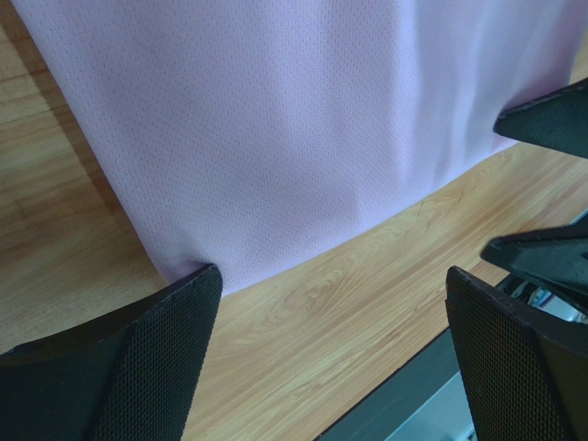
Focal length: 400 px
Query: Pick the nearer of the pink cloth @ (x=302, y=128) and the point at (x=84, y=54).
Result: the point at (x=84, y=54)
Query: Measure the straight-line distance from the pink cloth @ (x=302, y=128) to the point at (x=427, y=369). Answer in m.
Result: 0.321 meters
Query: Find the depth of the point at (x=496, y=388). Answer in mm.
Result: 97 millimeters
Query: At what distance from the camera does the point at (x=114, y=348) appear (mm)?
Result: 83 millimeters
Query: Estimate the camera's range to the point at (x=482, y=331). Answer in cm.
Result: 10.7 centimeters
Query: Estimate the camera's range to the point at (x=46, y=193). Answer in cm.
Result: 11.0 centimeters
